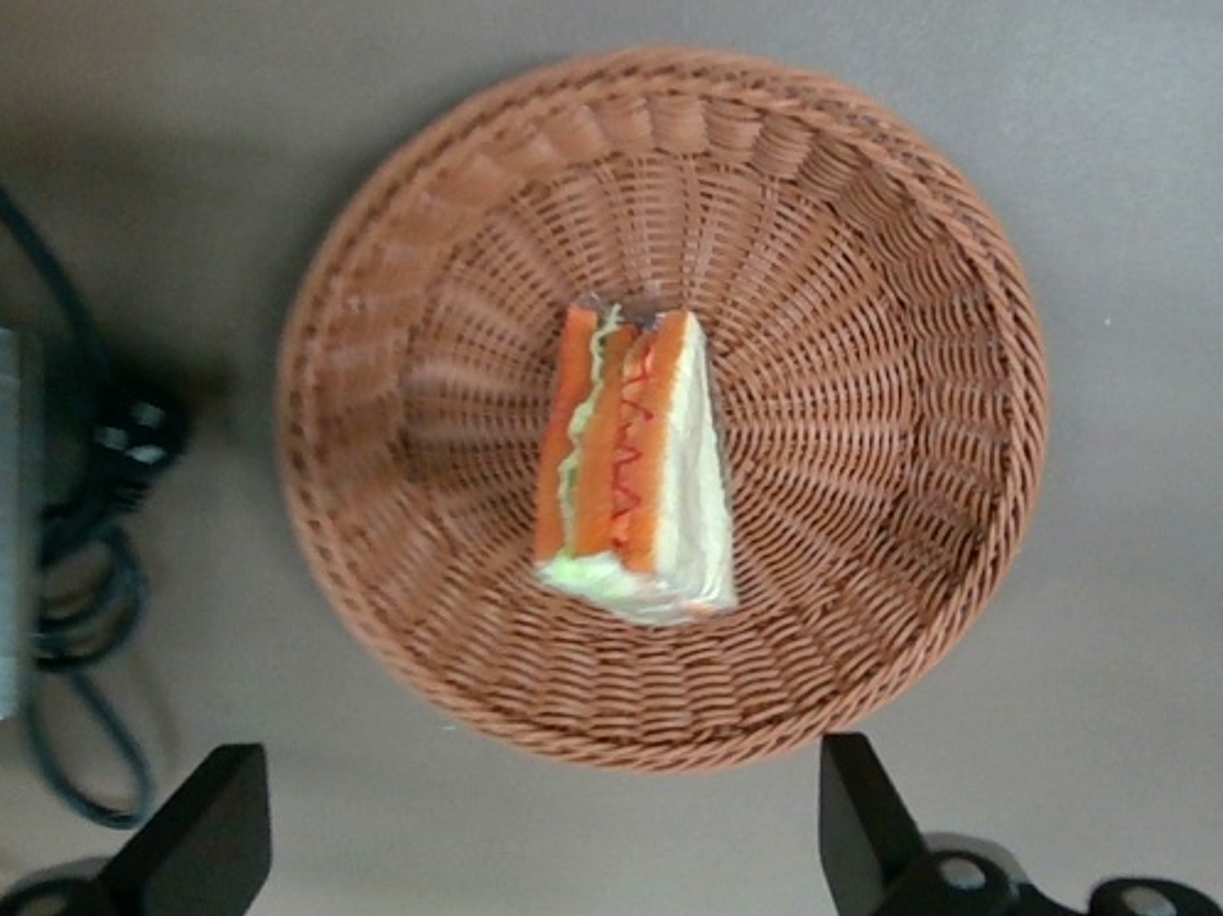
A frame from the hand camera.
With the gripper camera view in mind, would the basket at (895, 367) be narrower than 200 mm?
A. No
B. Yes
A
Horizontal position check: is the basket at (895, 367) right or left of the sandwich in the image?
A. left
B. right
B
